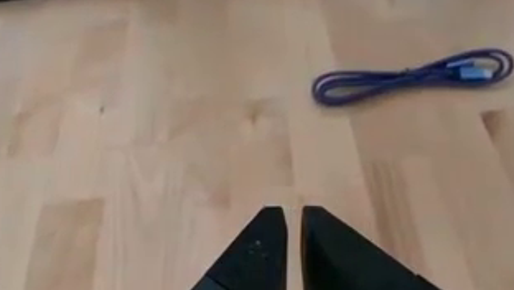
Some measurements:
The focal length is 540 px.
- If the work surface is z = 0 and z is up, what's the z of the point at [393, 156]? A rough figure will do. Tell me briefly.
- Measured up from the work surface, the point at [393, 156] is at 0 centimeters.
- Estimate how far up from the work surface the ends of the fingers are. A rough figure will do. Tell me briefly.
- To bring its tips level with the work surface, the hand must descend 21 centimeters.
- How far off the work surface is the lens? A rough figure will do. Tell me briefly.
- The camera is 31 centimeters above the work surface.
